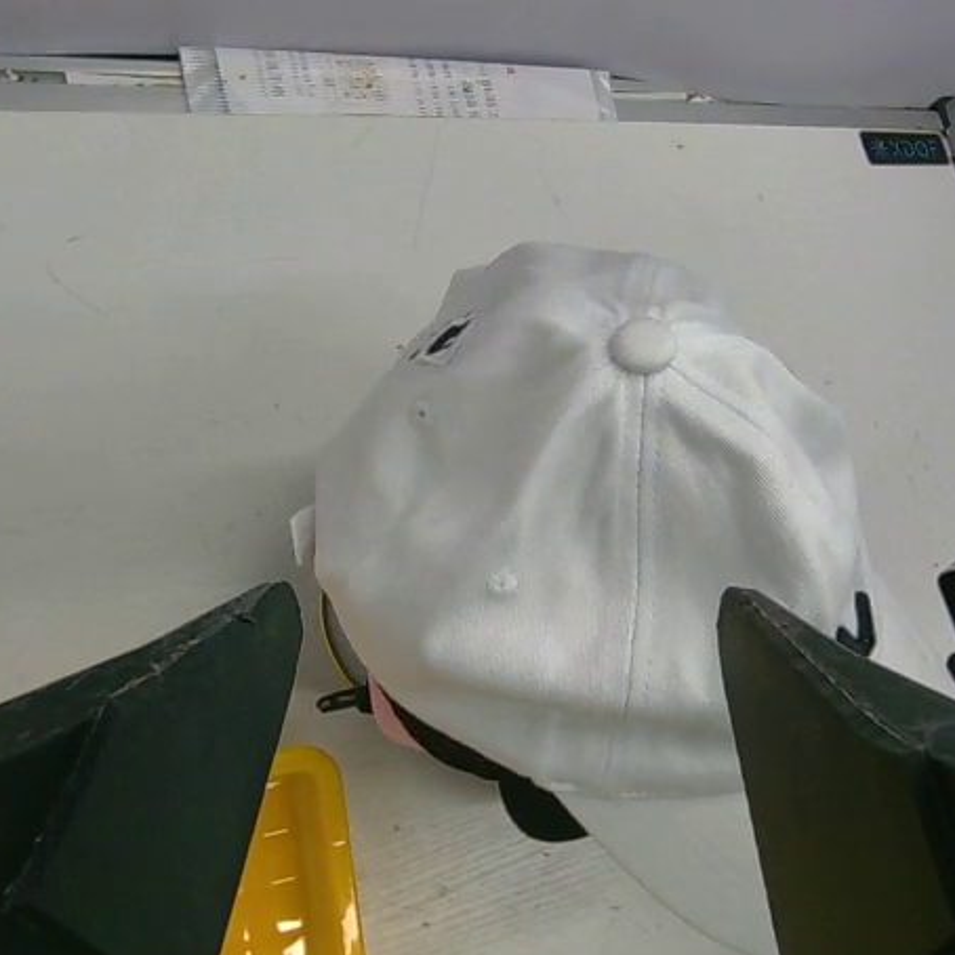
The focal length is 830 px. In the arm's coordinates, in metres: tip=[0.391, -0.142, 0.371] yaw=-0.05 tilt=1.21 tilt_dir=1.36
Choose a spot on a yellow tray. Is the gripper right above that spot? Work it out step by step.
Yellow tray: at (312, 886)
Going straight down, the gripper lands at: (275, 708)
Offset right in the image ≈ 0.023 m
Offset up in the image ≈ -0.090 m
Image right, in the arm's axes = (cos(yaw), sin(yaw)) = (cos(-0.05), sin(-0.05)) = (0.999, -0.050)
Image up, in the arm's axes = (-sin(yaw), cos(yaw)) = (0.050, 0.999)
Move = offset right · image right + offset up · image up = 0.023 · (0.999, -0.050) + (-0.090) · (0.050, 0.999) = (0.018, -0.091) m
Target = tip + move = (0.391, -0.142) + (0.018, -0.091) = (0.409, -0.233) m
Distance to move = √(0.018² + (-0.091)²) = 0.093 m
Lined up (within 0.02 m)? 0.093 ≥ 0.02, so no
